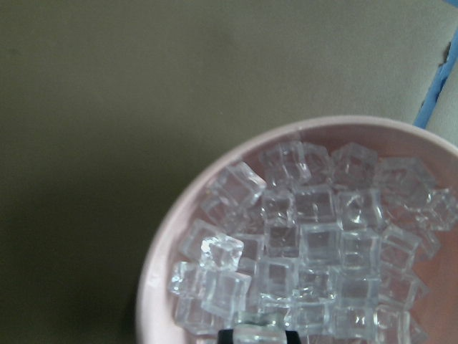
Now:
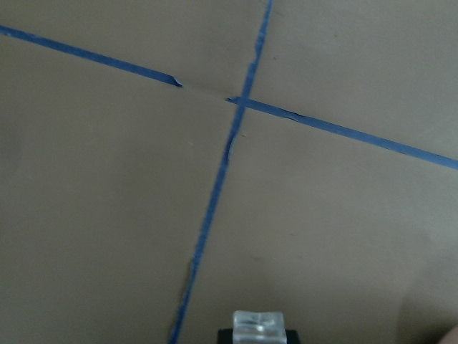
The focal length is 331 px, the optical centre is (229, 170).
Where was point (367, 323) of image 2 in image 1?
[131, 171]
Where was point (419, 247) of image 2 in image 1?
[219, 53]
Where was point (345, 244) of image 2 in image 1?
[98, 37]
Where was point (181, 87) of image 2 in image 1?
out of view
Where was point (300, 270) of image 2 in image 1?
[21, 76]
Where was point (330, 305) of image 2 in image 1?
[73, 139]
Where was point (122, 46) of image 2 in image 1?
out of view
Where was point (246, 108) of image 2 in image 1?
out of view
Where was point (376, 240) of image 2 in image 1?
[150, 34]
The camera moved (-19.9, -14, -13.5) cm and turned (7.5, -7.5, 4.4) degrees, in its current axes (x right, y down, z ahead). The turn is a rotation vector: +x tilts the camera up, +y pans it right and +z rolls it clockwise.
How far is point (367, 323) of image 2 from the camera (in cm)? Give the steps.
Match in image 1: (131, 171)
Lens distortion: small
With the camera's turn undone = (131, 171) rotated by (-7.5, 7.5, -4.4) degrees = (178, 220)
Parallax in x = 178 − 367 = -189 px
Pixels from centre = 178 − 229 = -51 px
Depth = (focal length × move right − pixels from centre × move ahead) / parallax = (331 × (-19.9) − (-51) × (-13.5)) / (-189) = (-6586.9 − 688.5) / (-189) = -7275.4 / (-189) = 38.5 cm
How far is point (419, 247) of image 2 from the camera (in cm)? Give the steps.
Match in image 1: (219, 53)
Lens distortion: small
With the camera's turn undone = (219, 53) rotated by (-7.5, 7.5, -4.4) degrees = (255, 99)
Parallax in x = 255 − 419 = -164 px
Pixels from centre = 255 − 229 = 26 px
Depth = (focal length × move right − pixels from centre × move ahead) / parallax = (331 × (-19.9) − 26 × (-13.5)) / (-164) = (-6586.9 − (-351)) / (-164) = -6235.9 / (-164) = 38.0 cm
